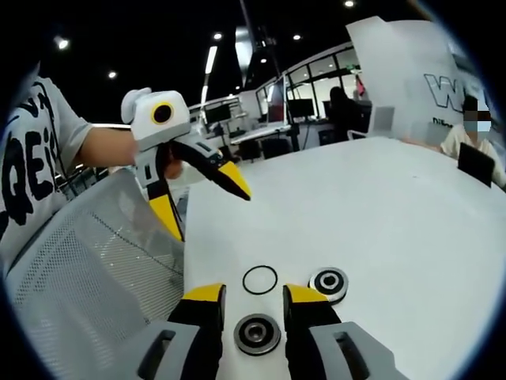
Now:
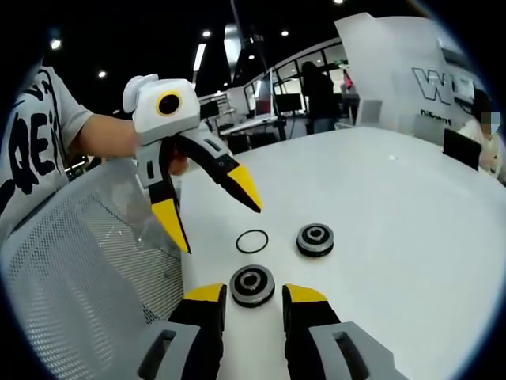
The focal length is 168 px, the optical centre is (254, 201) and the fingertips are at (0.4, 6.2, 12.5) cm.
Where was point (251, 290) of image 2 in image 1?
[256, 342]
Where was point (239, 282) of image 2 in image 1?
[243, 332]
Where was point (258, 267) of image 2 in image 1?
[264, 317]
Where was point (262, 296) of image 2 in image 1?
[268, 347]
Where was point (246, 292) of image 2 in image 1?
[251, 344]
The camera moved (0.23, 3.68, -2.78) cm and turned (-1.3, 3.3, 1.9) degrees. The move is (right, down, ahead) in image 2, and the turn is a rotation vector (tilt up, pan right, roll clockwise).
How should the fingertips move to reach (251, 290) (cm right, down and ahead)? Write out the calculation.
Match in image 1: (256, 342)
Lens distortion: too large to triangulate
Depth by eye ≈ 13.4 cm
Right of the camera ≈ -0.3 cm
Down from the camera ≈ 7.8 cm
From the fingertips = (right, down, depth) − fingertips = (-0.3, 7.8, 13.4) − (0.4, 6.2, 12.5) = (-0.7, 1.6, 0.9) cm
Between the fingers? maybe
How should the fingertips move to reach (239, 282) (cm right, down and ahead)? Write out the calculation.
Match in image 1: (243, 332)
Lens distortion: too large to triangulate
Depth by eye ≈ 14.4 cm
Right of the camera ≈ -1.5 cm
Down from the camera ≈ 7.6 cm
From the fingertips = (right, down, depth) − fingertips = (-1.5, 7.6, 14.4) − (0.4, 6.2, 12.5) = (-1.9, 1.4, 1.9) cm
Between the fingers? no
